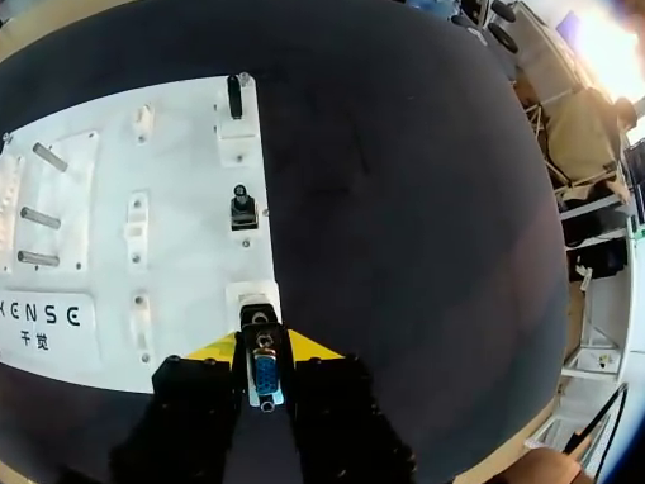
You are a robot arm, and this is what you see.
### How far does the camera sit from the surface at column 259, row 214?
18 centimetres

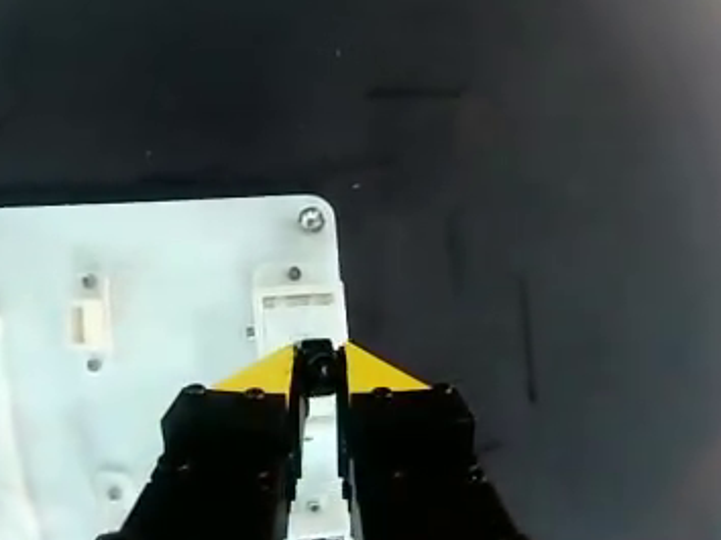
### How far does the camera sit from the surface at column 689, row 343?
20 centimetres

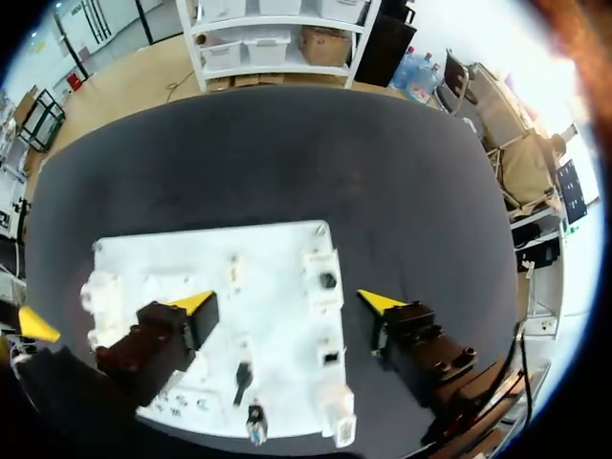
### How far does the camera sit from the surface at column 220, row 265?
18 centimetres

